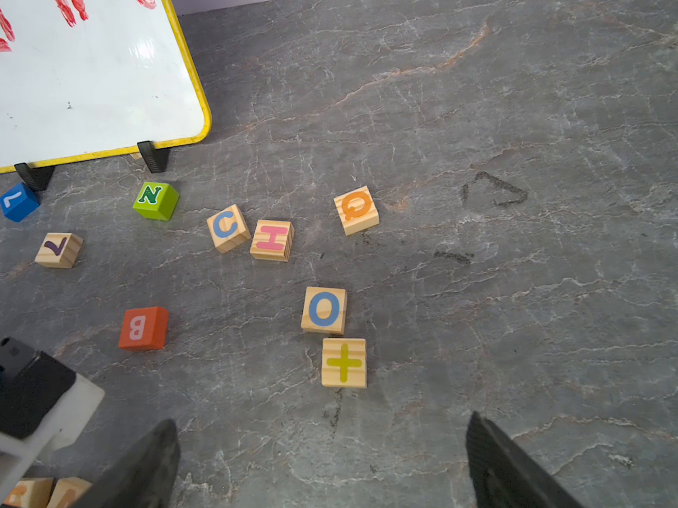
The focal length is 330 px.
Query: To turn away from the orange block at <145, 321>, should the wrist camera pan right or left?
Result: Right.
Query: Sliding the green block at <158, 197> straight sideways in the image until it meets the blue block at <19, 201>, which direction would it travel: right or left?
Result: Left.
Query: Suppose the blue block at <19, 201> is centered in the frame; which way should the camera turn to center the green block at <158, 197> instead, left or right?
Result: Right.
